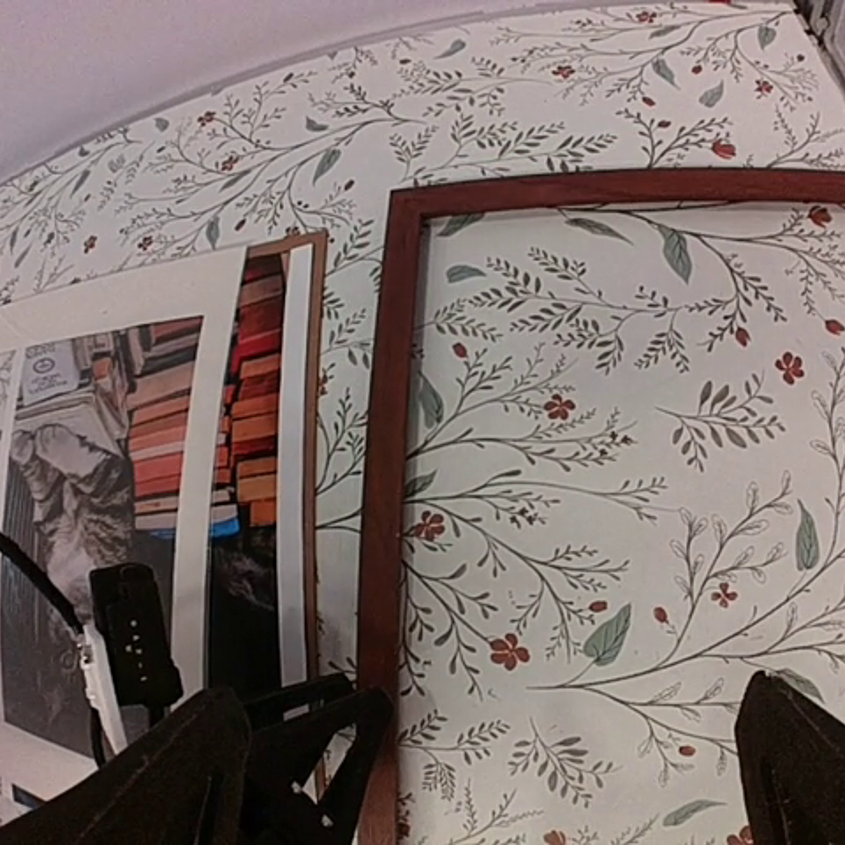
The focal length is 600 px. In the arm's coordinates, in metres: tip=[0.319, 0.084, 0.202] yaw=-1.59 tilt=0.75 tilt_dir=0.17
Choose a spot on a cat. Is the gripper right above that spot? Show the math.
Cat: at (81, 484)
Spot straight below the gripper: (557, 639)
Error right in the image ≈ -0.320 m
Error up in the image ≈ 0.087 m
Image right, in the arm's axes = (cos(yaw), sin(yaw)) = (cos(-1.59), sin(-1.59)) = (-0.019, -1.000)
Image up, in the arm's axes = (-sin(yaw), cos(yaw)) = (1.000, -0.019)
Move = error right × image right + error up × image up = -0.320 × (-0.019, -1.000) + 0.087 × (1.000, -0.019) = (0.093, 0.318) m
Goal = tip + move = (0.319, 0.084) + (0.093, 0.318) = (0.412, 0.402) m
Length of the move = √(0.093² + 0.318²) = 0.331 m
Lined up (within 0.02 m)? 0.331 ≥ 0.02, so no
